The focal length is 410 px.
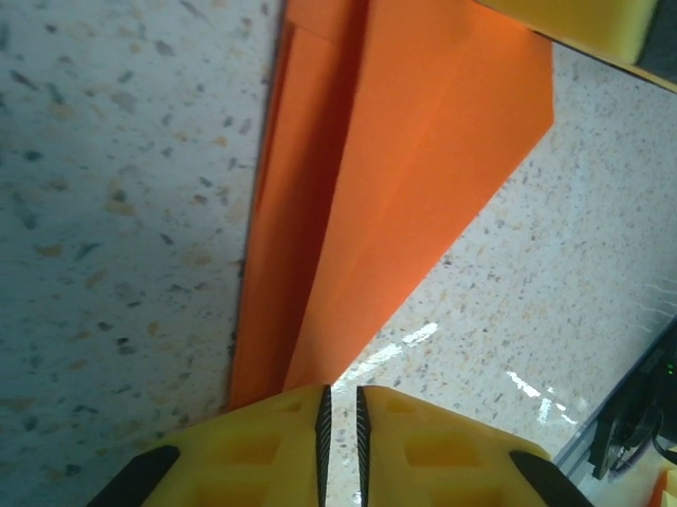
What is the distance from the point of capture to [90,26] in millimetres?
56

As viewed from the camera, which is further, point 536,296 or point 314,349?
point 536,296

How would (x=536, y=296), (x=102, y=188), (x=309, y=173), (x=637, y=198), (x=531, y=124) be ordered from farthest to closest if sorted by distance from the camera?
(x=637, y=198)
(x=536, y=296)
(x=531, y=124)
(x=309, y=173)
(x=102, y=188)

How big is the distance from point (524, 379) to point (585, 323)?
67 millimetres

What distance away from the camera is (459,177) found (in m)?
0.12

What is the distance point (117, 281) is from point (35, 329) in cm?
1.3

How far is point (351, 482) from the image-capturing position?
124 millimetres

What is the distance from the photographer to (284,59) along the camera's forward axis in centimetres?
7.4

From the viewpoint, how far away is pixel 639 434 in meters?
0.34

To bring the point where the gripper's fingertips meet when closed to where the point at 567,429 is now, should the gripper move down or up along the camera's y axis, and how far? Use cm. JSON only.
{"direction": "down", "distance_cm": 8.1}

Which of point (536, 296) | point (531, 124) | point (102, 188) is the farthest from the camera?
point (536, 296)

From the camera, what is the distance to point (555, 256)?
178mm

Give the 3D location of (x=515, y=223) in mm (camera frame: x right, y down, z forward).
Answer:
(63, -11, 147)

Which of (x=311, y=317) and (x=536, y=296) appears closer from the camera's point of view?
(x=311, y=317)

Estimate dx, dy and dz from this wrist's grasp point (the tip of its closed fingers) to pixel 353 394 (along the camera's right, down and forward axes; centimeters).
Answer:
(0.3, 0.5, 2.1)

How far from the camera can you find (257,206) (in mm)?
79

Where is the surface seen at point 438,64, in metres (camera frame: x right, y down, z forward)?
(0.024, -0.045, 0.098)

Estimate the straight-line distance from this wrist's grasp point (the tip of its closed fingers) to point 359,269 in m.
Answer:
0.03

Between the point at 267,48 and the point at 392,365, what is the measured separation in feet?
0.30

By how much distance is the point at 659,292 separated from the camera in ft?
1.09

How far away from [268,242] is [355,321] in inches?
1.36

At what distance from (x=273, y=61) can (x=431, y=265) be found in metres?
0.07

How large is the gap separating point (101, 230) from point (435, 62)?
3.15 inches

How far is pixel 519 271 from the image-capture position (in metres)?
0.16

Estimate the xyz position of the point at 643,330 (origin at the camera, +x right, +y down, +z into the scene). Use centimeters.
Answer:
(24.8, 6.3, 33.1)

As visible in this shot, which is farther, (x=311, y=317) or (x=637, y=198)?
(x=637, y=198)

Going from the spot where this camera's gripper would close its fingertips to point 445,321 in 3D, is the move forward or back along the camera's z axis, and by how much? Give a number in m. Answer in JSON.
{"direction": "forward", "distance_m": 0.041}
